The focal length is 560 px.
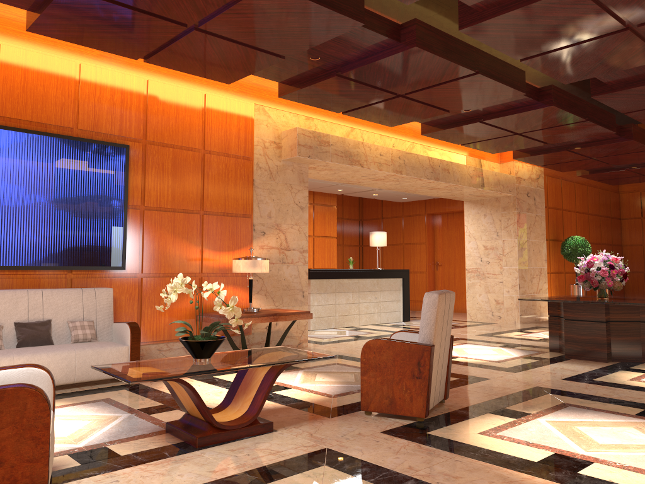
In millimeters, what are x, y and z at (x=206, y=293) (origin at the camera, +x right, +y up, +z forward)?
(-774, -495, 3718)

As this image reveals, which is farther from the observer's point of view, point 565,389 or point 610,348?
point 610,348

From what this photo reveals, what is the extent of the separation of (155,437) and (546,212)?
39.4 ft

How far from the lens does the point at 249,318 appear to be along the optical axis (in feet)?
21.4

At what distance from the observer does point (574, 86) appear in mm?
9241

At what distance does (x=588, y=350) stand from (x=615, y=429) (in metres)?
3.26

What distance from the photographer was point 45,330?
5.44m

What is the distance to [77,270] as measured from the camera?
608 cm

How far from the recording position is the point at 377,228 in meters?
16.7

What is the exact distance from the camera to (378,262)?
16619 mm

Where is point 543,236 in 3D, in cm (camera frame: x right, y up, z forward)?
(508, -37, 1280)

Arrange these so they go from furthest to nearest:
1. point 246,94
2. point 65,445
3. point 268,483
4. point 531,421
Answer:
1. point 246,94
2. point 531,421
3. point 65,445
4. point 268,483

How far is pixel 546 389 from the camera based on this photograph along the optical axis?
17.3 ft

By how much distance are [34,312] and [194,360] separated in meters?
2.51

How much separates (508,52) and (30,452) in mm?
5154

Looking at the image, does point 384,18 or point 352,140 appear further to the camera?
point 352,140

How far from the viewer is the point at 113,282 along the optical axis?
634cm

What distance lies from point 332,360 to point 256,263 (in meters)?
1.56

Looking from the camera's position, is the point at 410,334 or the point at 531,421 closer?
the point at 531,421

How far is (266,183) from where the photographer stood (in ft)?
26.1

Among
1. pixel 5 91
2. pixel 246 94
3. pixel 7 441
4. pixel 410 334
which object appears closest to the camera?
pixel 7 441

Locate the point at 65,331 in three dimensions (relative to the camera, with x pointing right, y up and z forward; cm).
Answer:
(-260, -113, 565)

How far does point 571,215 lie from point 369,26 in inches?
444
